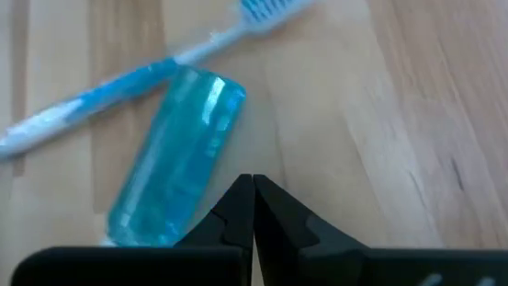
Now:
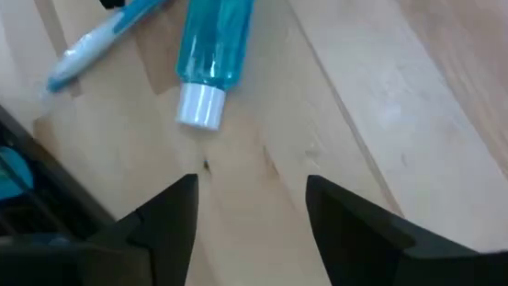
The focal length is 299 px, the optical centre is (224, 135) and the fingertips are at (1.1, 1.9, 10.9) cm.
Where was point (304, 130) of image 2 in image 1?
out of view
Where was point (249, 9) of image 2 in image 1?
[224, 147]
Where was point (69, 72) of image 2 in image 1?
[15, 147]
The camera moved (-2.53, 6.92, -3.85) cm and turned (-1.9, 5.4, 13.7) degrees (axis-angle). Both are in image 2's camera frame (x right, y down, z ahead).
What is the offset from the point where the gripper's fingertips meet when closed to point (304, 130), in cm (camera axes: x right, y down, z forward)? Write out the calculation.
In image 1: out of view, so can't triangulate
Depth by eye ≈ 15.0 cm
Right of the camera = (x − centre x) × depth / focal length = (304 − 224) × 15.0 / 299 = 4.0 cm
Down from the camera = (y − centre y) × depth / focal length = (130 − 135) × 15.0 / 299 = -0.3 cm
Offset = (right, down, depth) − fingertips = (4.0, -0.3, 15.0) − (1.1, 1.9, 10.9) = (2.9, -2.2, 4.1) cm
If I closed now, would that point be between the fingertips? no
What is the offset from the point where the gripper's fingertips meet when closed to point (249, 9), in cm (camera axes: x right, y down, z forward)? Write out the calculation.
In image 1: (224, 147)
Lens distortion: small
Corrected for the turn = (224, 147) rotated by (1.9, -5.4, -13.7) degrees = (198, 140)
Disparity in y = 140 − 9 = 131 px
Pixels from centre = 140 − 135 = 5 px
Depth = (focal length × move down − pixels from centre × move ahead) / disparity = (299 × 6.92 − 5 × (-3.85)) / 131 = (2069.08 − (-19.25)) / 131 = 2088.33 / 131 = 15.9 cm
Right of the camera = (x − centre x) × depth / focal length = (249 − 224) × 15.9 / 299 = 1.3 cm
Down from the camera = (y − centre y) × depth / focal length = (9 − 135) × 15.9 / 299 = -6.7 cm
Offset = (right, down, depth) − fingertips = (1.3, -6.7, 15.9) − (1.1, 1.9, 10.9) = (0.2, -8.6, 5.0) cm
If I closed now, would that point be between the fingertips? no
